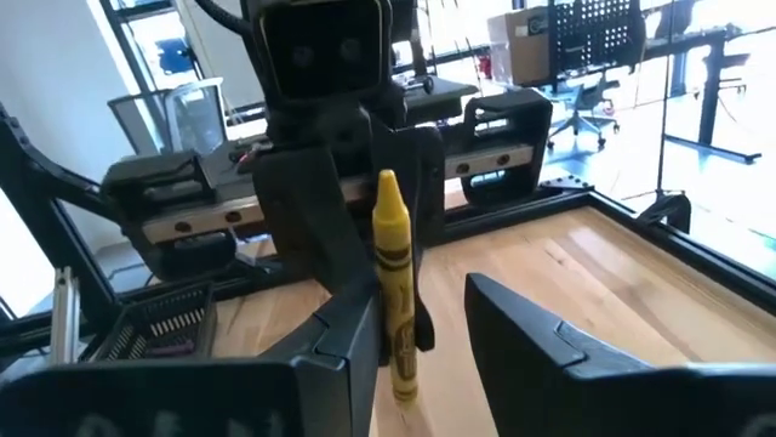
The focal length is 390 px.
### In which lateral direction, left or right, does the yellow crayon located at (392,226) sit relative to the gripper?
Left.

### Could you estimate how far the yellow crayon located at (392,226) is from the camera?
Roughly 8.5 cm.

